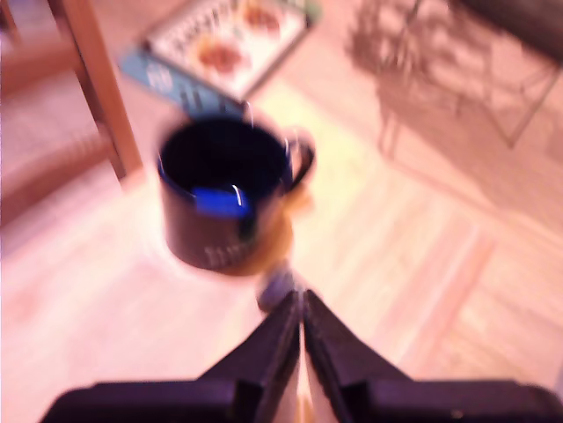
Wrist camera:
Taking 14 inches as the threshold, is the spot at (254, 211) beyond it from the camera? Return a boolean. False
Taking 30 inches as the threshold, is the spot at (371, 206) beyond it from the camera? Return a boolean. False
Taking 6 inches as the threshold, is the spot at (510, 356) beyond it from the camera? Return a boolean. True
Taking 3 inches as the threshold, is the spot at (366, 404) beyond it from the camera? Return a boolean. False
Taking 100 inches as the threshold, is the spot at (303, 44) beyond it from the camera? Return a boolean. False
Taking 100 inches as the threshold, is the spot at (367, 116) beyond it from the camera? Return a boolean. False
